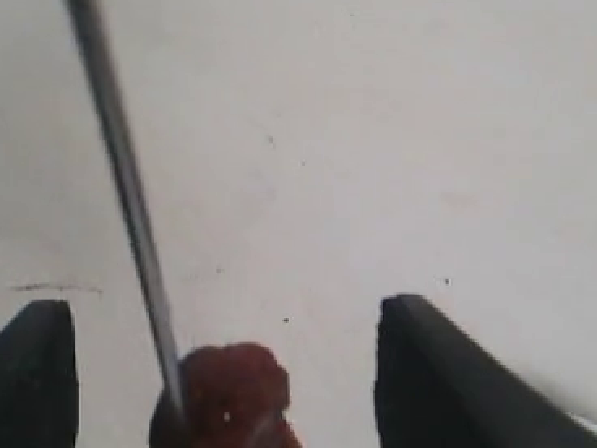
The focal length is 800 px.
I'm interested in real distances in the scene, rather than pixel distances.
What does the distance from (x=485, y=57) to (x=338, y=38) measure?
7.0 centimetres

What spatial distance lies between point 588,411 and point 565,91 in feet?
0.355

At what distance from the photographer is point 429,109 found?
1.055 feet

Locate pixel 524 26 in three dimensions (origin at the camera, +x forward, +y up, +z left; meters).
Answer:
(0.310, 0.075, -0.086)

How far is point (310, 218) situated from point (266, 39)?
96mm

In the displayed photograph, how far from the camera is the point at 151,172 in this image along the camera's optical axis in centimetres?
39.2

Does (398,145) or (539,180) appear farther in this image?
(398,145)

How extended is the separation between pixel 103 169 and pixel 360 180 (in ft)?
0.500

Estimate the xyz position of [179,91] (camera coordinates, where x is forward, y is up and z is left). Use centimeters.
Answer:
(39.7, 6.7, 6.0)

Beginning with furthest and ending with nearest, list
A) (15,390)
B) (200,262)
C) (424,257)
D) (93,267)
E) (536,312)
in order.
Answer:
(93,267) > (200,262) > (424,257) > (536,312) > (15,390)

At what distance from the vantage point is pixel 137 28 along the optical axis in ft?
1.405

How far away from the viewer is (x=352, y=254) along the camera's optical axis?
322 millimetres

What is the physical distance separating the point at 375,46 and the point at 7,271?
0.234m

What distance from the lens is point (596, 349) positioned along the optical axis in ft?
0.882

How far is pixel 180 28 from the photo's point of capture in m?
0.410

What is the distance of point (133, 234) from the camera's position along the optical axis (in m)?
0.388

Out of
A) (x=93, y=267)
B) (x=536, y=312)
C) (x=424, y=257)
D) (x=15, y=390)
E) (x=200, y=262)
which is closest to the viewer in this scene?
(x=15, y=390)

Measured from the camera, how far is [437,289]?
11.83 inches

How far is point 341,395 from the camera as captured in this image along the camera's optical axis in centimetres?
30.9

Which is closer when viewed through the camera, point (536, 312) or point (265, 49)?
point (536, 312)

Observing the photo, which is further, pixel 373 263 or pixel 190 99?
pixel 190 99

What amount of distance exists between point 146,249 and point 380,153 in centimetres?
12.5

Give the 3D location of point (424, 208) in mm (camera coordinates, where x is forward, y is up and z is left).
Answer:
(311, 6, -47)
